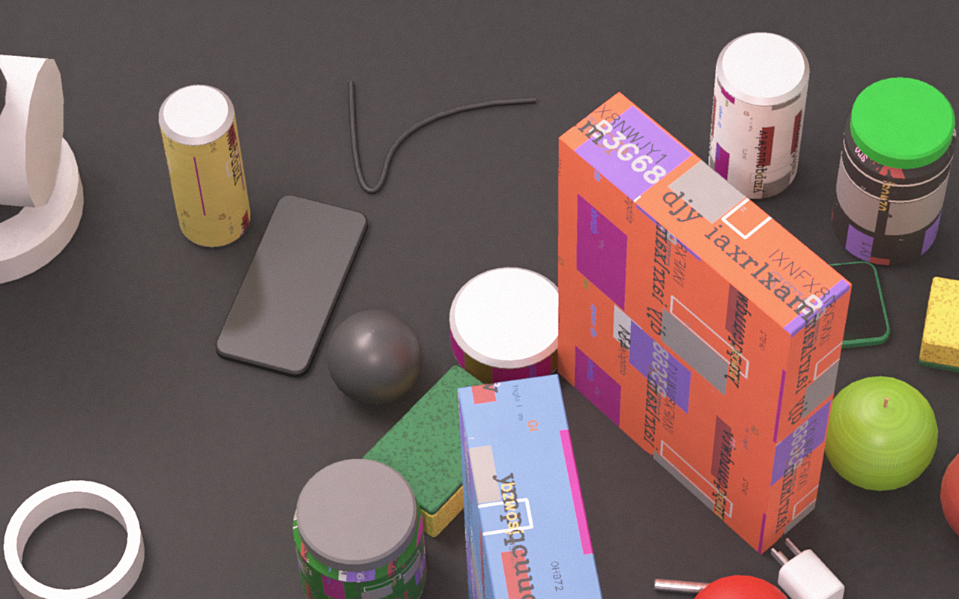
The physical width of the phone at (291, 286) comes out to 0.07 m.
